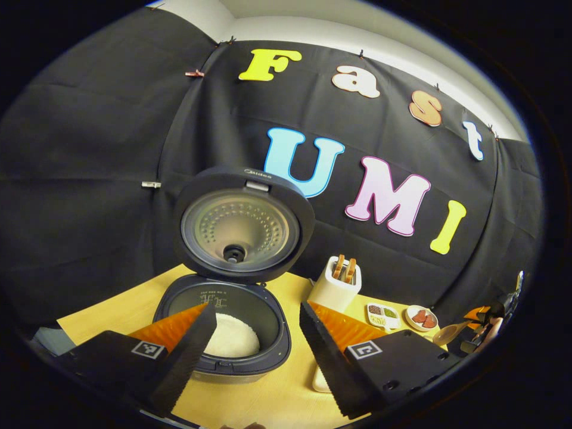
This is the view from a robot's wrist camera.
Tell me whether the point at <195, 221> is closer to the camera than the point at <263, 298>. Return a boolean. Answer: true
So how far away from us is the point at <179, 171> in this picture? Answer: 80.9 cm
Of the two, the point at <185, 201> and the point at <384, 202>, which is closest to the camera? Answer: the point at <185, 201>
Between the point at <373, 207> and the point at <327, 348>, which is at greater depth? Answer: the point at <373, 207>
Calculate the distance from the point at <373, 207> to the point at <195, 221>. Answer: 70.3 cm
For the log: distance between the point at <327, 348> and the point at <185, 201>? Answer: 27.2 cm
